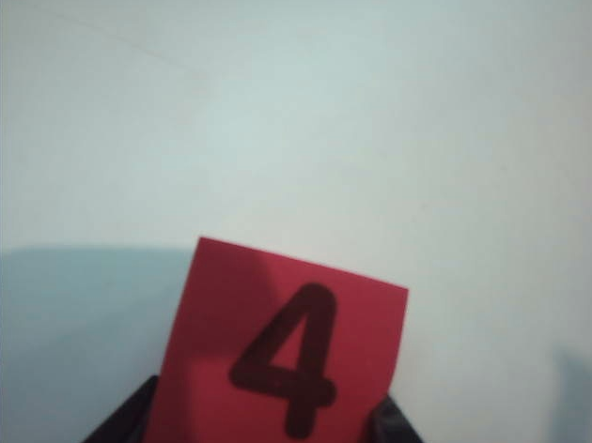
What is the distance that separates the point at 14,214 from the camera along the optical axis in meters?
0.140

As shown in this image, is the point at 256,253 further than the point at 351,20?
No

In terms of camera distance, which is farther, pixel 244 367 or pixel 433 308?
pixel 433 308

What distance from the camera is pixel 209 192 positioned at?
0.153m

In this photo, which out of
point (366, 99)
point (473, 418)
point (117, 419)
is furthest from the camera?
point (366, 99)

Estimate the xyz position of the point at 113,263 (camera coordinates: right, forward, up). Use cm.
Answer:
(-6.0, 14.1, -1.4)

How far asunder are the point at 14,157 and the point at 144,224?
47 millimetres

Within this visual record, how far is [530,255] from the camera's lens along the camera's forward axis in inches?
6.69

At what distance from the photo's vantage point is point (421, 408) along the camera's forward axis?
147 millimetres

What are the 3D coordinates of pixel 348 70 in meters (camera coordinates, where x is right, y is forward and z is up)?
(0.022, 0.177, 0.062)

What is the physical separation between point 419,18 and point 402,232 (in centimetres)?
10.0

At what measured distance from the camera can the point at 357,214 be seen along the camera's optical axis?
6.34 inches

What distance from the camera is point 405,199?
6.55 inches

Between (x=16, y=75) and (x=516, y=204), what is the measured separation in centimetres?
19.4

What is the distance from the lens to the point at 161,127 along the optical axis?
0.510 feet

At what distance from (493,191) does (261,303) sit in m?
0.126

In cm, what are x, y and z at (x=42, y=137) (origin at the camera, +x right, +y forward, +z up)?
(-8.6, 14.7, 2.8)

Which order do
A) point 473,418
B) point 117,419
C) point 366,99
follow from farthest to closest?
point 366,99 → point 473,418 → point 117,419

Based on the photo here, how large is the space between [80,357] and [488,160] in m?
0.168

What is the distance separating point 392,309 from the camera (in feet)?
0.310

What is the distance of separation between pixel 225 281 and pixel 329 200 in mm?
78

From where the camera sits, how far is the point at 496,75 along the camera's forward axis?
0.625 ft

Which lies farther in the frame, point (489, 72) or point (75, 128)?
point (489, 72)
